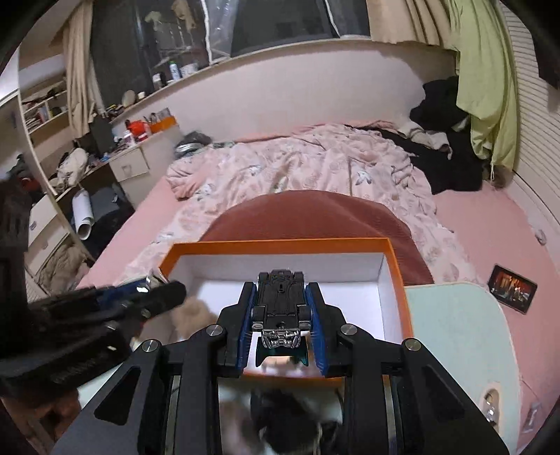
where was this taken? It looks like a small, cluttered bedroom with a bed and a curved pale wall.
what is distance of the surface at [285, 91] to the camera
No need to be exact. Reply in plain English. The camera is 1024 mm from the surface at [285, 91].
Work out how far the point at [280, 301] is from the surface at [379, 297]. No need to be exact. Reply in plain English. Roughly 150 mm in a straight line.
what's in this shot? A gripper with blue-edged black jaws holds a dark object in front of an orange-rimmed white bin, with a messy bed and cluttered shelves behind.
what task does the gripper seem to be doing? Looks like picking or placing an object at a bin
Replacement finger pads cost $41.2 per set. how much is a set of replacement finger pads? $41.2 per set
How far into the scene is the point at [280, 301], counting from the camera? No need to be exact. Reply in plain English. About 103 mm from the camera.
